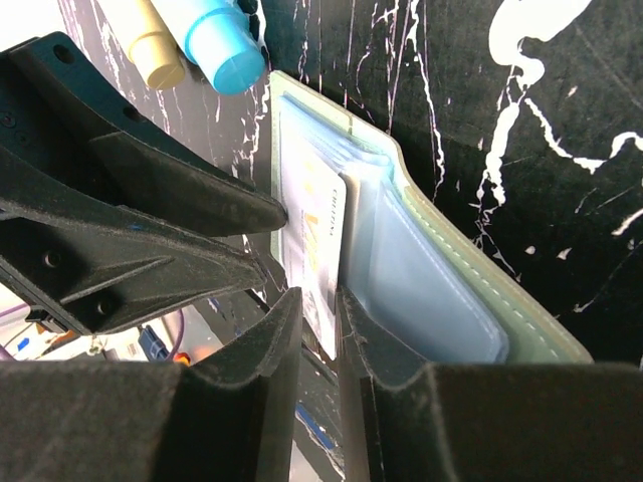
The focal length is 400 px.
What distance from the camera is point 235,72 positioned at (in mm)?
164

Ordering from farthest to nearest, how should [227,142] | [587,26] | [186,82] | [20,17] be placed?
[20,17]
[186,82]
[227,142]
[587,26]

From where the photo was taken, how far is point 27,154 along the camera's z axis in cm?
14.9

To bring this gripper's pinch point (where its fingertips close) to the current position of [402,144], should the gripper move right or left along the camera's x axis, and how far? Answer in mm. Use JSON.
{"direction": "right", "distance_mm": 27}

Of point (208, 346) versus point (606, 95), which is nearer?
point (606, 95)

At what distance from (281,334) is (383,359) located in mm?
27

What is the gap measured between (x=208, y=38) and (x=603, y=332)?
16.7 cm

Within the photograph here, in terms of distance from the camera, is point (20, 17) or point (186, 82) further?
point (20, 17)

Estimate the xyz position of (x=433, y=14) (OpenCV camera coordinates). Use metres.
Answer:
(0.029, -0.061, 0.103)

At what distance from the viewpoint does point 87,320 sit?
162 millimetres

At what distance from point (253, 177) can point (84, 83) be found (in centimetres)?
9.1

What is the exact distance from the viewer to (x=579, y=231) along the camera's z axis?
9.2 cm

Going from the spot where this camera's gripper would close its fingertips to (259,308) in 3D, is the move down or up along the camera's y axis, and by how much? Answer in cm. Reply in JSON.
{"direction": "down", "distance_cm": 2.9}

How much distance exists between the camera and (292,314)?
0.11 m

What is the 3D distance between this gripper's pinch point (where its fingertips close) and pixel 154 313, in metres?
0.07

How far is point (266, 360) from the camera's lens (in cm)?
8.0

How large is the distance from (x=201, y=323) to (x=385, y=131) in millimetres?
409

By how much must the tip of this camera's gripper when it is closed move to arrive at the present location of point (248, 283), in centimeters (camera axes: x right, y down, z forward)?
(-2.7, -0.4, 0.7)

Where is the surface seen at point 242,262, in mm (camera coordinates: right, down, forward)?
(-30, 7, 149)

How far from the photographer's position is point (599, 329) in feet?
0.31

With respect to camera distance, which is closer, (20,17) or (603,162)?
(603,162)

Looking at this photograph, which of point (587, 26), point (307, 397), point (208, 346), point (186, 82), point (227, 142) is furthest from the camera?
point (208, 346)

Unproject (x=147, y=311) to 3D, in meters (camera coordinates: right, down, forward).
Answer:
(-0.074, 0.028, 0.167)

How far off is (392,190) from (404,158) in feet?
0.06

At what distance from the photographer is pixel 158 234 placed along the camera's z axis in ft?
0.47

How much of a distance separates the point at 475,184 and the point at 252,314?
0.796ft

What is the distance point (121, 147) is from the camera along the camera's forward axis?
166mm
